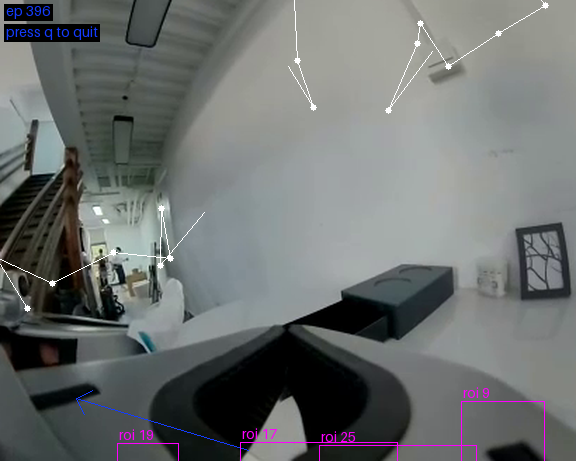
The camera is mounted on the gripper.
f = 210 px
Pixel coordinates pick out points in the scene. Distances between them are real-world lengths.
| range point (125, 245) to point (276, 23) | 175.6 in. |
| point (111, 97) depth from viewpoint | 57.2 in. |
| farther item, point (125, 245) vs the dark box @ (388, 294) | Point (125, 245). |
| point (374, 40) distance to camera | 19.0 in. |
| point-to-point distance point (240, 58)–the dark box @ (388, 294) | 53.1 in. |
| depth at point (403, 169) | 20.1 in. |
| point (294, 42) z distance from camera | 27.7 in. |
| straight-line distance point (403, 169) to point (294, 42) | 27.9 in. |
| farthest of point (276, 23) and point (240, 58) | Point (240, 58). |
